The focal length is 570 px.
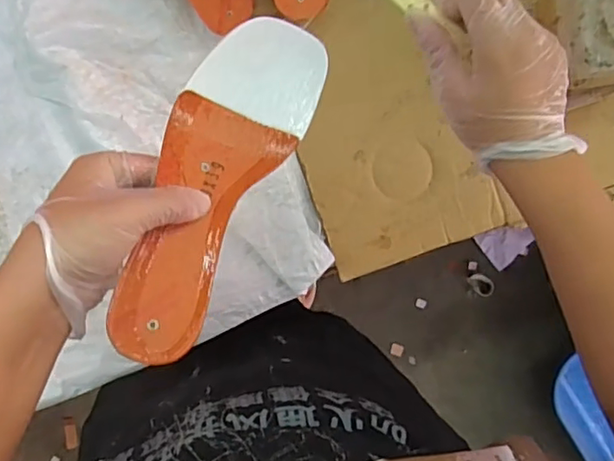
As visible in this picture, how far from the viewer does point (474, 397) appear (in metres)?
1.472

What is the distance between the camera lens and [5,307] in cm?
29.2

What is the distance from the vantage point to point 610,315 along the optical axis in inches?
14.80

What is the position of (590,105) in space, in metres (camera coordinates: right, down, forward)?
(0.347, -0.153, 0.712)

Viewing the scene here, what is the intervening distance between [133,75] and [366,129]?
10.71 inches

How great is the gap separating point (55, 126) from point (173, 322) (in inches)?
15.37

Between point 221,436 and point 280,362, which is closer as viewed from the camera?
point 221,436

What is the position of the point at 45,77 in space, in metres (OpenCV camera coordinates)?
(-0.284, -0.165, 0.616)

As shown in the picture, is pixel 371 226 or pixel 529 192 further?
pixel 371 226

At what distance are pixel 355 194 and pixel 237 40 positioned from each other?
1.056 ft

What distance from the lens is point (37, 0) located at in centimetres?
60.6

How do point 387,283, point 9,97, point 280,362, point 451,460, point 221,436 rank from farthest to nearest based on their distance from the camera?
point 387,283 > point 9,97 > point 280,362 > point 221,436 > point 451,460

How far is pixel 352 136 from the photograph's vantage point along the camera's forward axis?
0.672 metres

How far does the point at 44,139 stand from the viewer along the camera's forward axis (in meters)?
0.631

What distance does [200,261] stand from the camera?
351 millimetres

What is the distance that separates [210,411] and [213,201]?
0.165 meters

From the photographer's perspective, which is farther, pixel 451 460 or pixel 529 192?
pixel 529 192

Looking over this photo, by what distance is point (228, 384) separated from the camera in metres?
0.492

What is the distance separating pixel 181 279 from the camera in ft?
1.135

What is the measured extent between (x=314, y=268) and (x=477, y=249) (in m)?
0.919

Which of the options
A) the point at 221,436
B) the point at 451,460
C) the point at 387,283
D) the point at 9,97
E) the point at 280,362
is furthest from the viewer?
the point at 387,283

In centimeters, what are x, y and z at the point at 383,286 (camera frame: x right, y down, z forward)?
(19.3, 14.4, 145.9)

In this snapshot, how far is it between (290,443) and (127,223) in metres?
0.169
